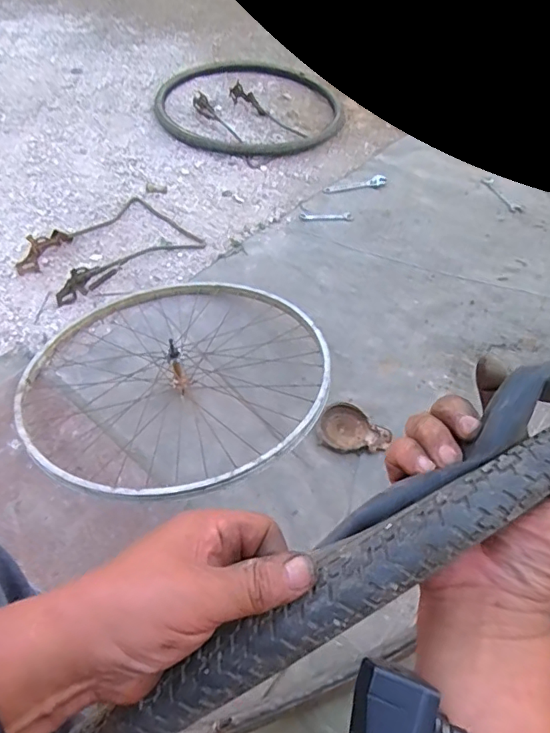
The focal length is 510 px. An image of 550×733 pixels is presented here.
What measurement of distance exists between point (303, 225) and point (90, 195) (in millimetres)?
577

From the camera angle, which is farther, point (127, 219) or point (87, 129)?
point (87, 129)

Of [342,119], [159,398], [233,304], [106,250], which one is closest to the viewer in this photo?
[159,398]

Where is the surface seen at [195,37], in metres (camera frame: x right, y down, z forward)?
(-0.289, -1.193, 1.864)

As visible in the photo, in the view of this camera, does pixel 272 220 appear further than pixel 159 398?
Yes

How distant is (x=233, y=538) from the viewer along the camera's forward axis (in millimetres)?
278

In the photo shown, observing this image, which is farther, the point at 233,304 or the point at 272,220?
the point at 272,220

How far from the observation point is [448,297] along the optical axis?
3.995ft

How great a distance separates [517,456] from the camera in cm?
27.0

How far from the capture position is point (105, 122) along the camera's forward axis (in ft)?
5.086

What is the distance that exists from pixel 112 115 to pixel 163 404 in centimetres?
108.9

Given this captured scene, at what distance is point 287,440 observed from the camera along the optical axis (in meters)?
0.848

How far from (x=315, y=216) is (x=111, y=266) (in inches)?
21.75

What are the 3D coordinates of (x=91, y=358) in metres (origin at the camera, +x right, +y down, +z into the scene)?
(-0.384, -0.017, 1.077)

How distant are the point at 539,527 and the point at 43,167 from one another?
1532mm

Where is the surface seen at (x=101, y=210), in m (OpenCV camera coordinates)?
(-0.458, -0.410, 1.352)

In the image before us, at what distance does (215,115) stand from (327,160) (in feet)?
1.274

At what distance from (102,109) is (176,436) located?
3.901ft

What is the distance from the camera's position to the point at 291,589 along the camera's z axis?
245mm

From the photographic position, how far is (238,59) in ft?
5.994

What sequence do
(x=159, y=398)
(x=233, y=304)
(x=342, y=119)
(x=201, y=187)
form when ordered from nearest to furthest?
1. (x=159, y=398)
2. (x=233, y=304)
3. (x=201, y=187)
4. (x=342, y=119)

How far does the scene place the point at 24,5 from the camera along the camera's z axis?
6.141 feet

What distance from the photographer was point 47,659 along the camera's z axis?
0.230 meters
